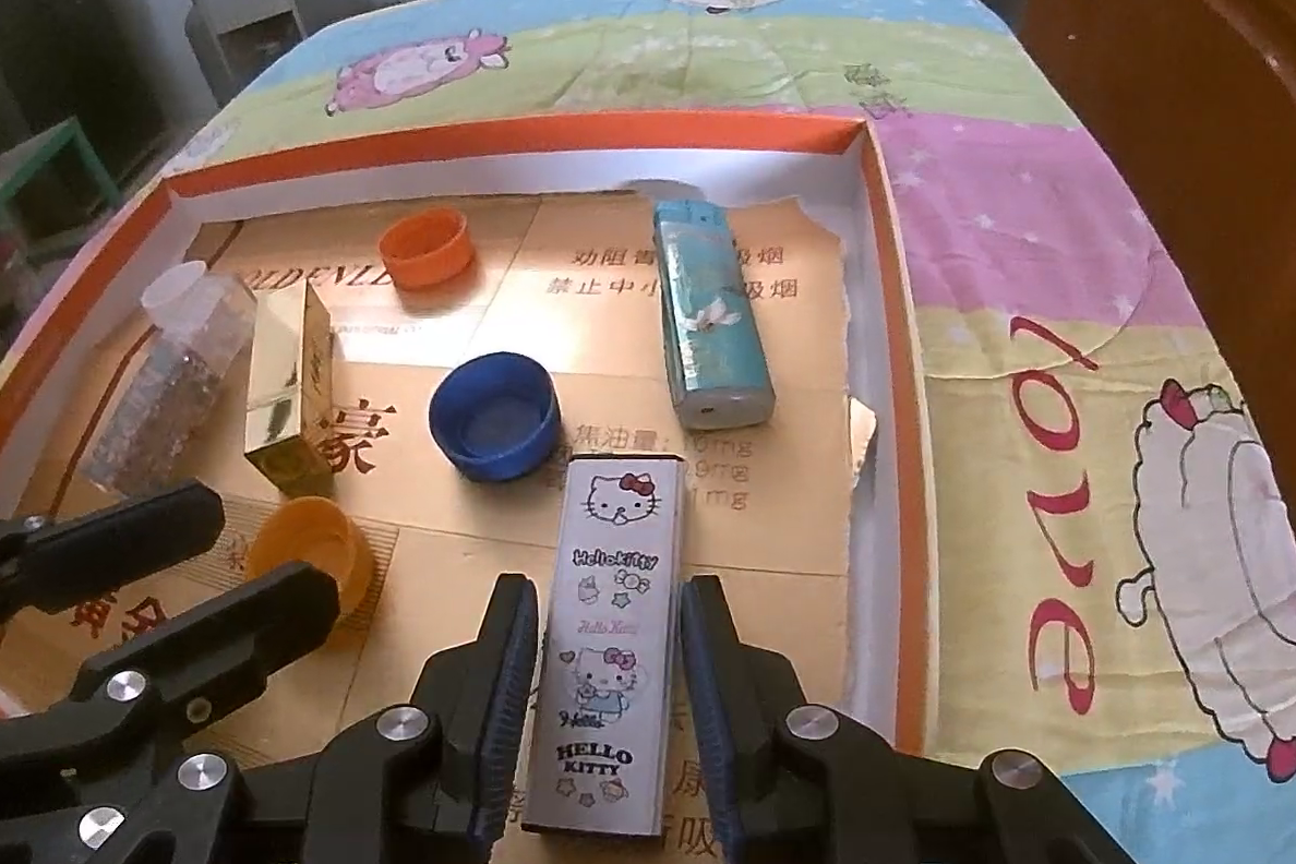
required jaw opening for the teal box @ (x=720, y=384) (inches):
0.9
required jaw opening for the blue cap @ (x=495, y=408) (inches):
1.2
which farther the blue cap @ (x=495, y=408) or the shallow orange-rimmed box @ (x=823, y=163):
shallow orange-rimmed box
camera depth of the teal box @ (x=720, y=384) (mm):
148
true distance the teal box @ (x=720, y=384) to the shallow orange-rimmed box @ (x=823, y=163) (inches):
3.8
